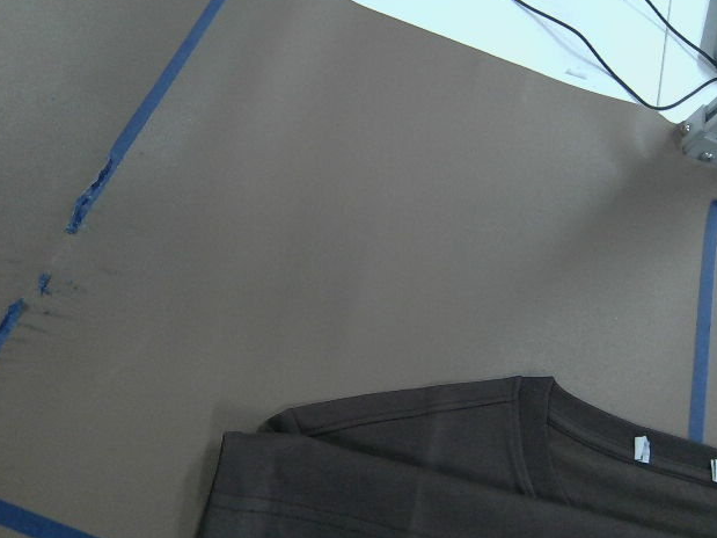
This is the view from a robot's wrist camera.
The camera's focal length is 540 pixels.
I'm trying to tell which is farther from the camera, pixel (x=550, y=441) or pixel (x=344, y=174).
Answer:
pixel (x=344, y=174)
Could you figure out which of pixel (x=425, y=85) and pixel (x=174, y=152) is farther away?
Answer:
pixel (x=425, y=85)
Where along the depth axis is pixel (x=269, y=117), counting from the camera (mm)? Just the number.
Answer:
372
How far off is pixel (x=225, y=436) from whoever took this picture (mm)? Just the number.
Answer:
285
